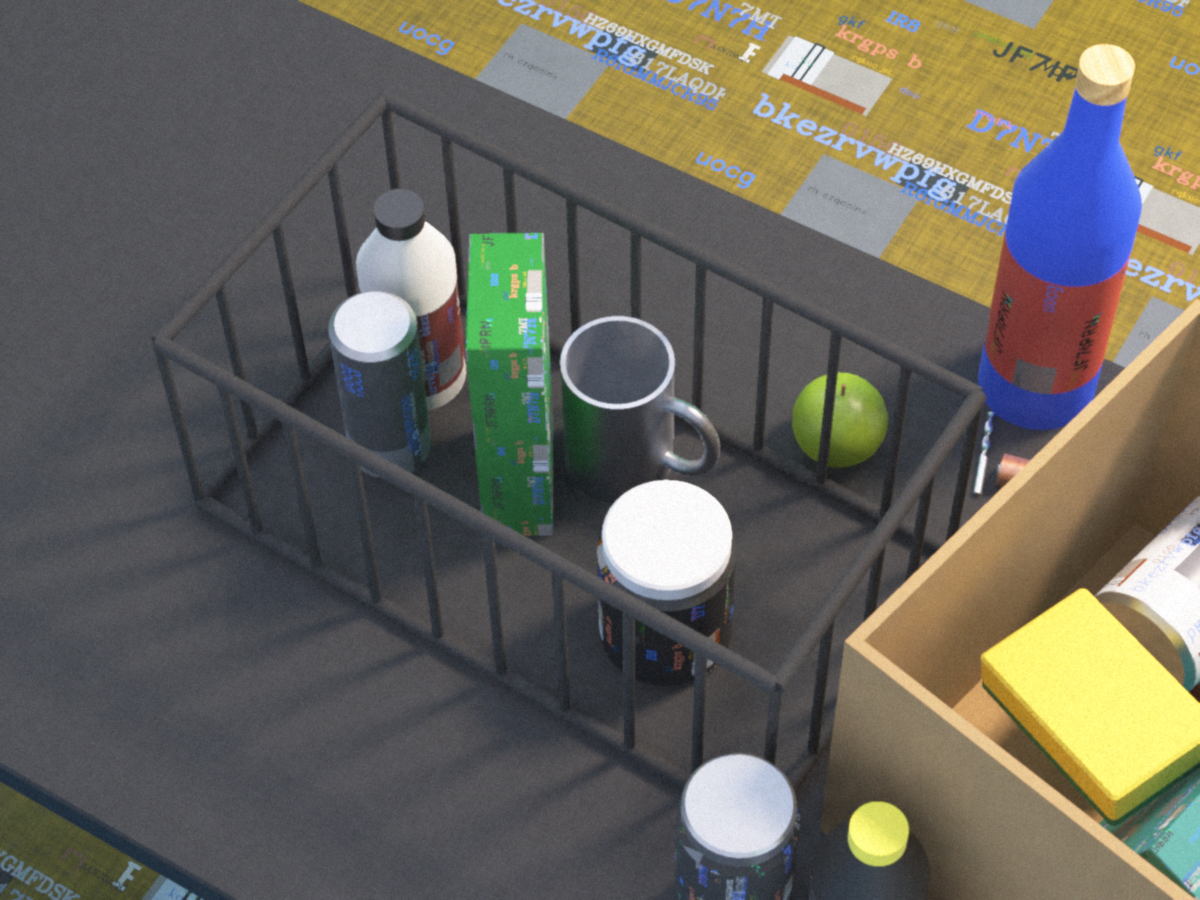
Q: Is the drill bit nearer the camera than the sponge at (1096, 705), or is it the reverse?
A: The sponge.
